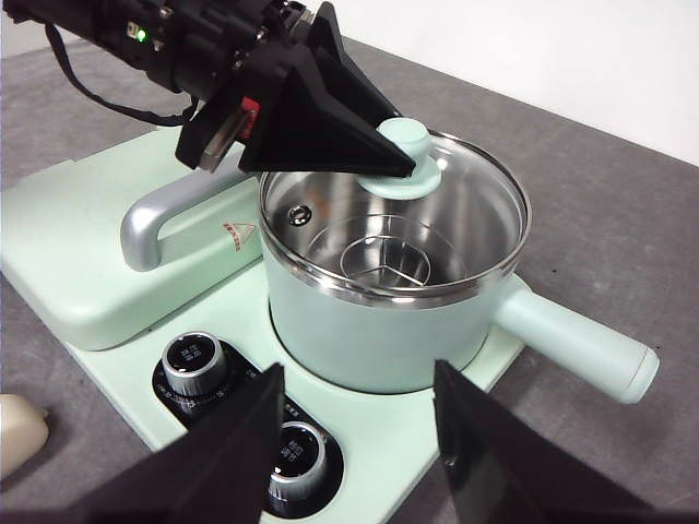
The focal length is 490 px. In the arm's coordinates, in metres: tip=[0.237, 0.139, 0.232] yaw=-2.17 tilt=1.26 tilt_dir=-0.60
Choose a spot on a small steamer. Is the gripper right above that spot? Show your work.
Small steamer: pixel (371, 317)
Where the gripper would land: below the picture
Error right in the picture ~ 0.007 m
Error up in the picture ~ 0.094 m
Picture right, in the arm's axes = (cos(yaw), sin(yaw)) = (cos(-2.17), sin(-2.17)) = (-0.564, -0.826)
Picture up, in the arm's axes = (-sin(yaw), cos(yaw)) = (0.826, -0.564)
Move = error right * picture right + error up * picture up = 0.007 * (-0.564, -0.826) + 0.094 * (0.826, -0.564) = (0.074, -0.059) m
Goal = tip + move = (0.237, 0.139) + (0.074, -0.059) = (0.311, 0.080) m
Distance to move = sqrt(0.074**2 + (-0.059)**2) = 0.095 m
Lined up (within 0.02 m)? 0.095 >= 0.02, so no
